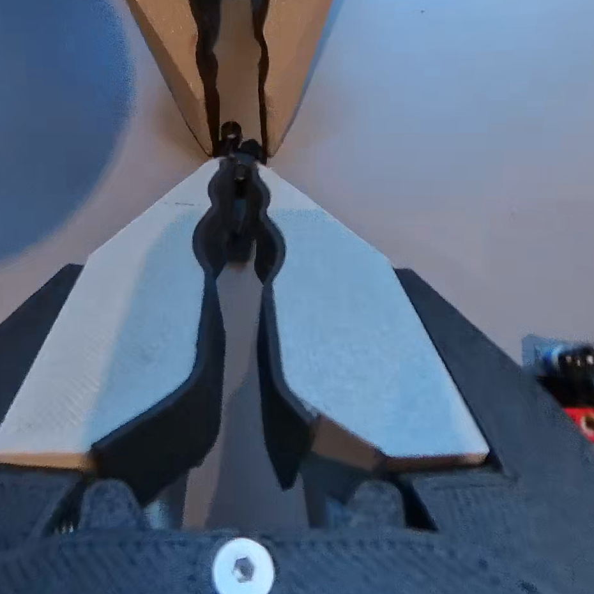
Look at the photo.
I want to know how far the point at <156, 283> is from the camera. (Unit: meters) 0.090
Which of the point at <593, 177> and the point at <301, 562> is the camera farther from? point at <593, 177>
Compared with the point at <116, 526>, is the point at <29, 214> farther from the camera? Reply YES or NO. YES
How far is it from the point at <29, 214> over to the point at <301, 562>? (Unit: meters) 0.167
So how far away from us is the point at <522, 241> in this picture? (Unit: meters) 0.182
Give me the range from the camera to the point at <98, 122>. (Unit: meters) 0.184
